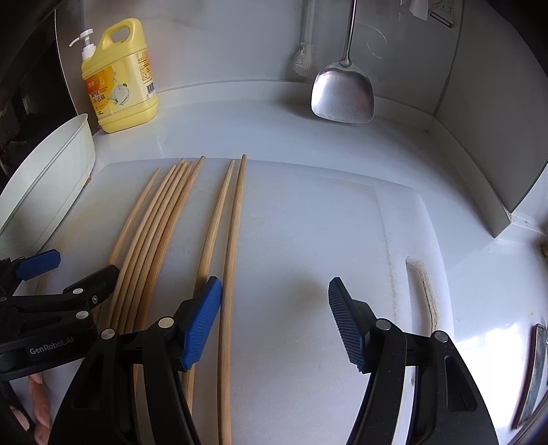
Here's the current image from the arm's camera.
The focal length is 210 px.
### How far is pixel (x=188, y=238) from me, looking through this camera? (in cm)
Approximately 14.5 cm.

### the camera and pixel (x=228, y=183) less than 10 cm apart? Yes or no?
No.

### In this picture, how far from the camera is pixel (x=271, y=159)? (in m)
Approximately 0.214 m.

